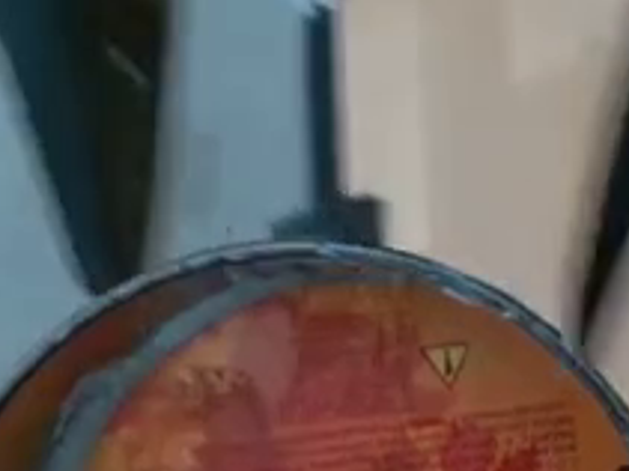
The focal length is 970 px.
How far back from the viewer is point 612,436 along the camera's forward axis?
0.10 m

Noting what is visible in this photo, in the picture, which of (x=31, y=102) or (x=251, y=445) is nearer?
(x=251, y=445)

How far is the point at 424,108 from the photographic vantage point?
46.4cm

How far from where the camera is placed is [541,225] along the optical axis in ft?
1.34

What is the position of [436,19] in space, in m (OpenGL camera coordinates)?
(0.060, 0.104, -0.477)

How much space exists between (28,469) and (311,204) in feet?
1.23

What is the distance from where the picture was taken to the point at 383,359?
0.347 ft

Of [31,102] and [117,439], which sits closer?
[117,439]

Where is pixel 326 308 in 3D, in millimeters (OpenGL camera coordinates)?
(2, -8, -108)

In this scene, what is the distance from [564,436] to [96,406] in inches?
2.03

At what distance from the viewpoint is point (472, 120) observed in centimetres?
44.6

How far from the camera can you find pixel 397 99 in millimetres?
476

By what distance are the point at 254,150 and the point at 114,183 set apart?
0.36 meters

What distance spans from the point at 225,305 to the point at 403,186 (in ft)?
1.16

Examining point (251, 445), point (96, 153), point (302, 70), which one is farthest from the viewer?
point (302, 70)

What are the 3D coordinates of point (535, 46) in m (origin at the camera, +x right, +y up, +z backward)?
(0.100, 0.086, -0.438)

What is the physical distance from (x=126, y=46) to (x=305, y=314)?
3.03 inches

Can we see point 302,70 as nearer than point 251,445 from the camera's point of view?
No

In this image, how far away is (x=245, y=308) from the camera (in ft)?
0.36

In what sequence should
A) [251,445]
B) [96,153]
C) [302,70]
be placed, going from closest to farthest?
1. [251,445]
2. [96,153]
3. [302,70]

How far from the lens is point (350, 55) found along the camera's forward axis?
1.648 ft

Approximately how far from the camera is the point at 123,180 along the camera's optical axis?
163 mm

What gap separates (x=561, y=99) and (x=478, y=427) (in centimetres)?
34.1
